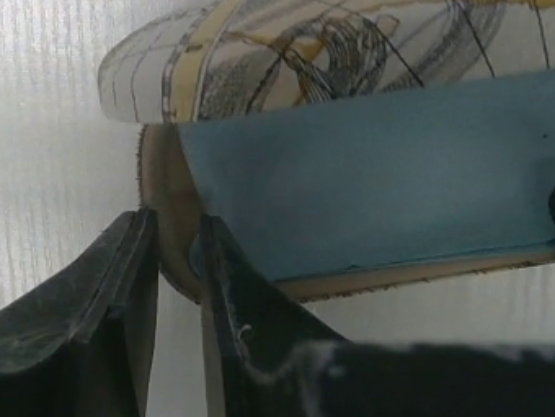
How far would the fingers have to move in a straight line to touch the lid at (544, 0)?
About 3.5in straight-line.
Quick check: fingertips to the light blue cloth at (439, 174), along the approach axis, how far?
I'd say 0.7in.
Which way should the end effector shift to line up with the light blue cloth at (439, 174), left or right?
From what I can see, right.
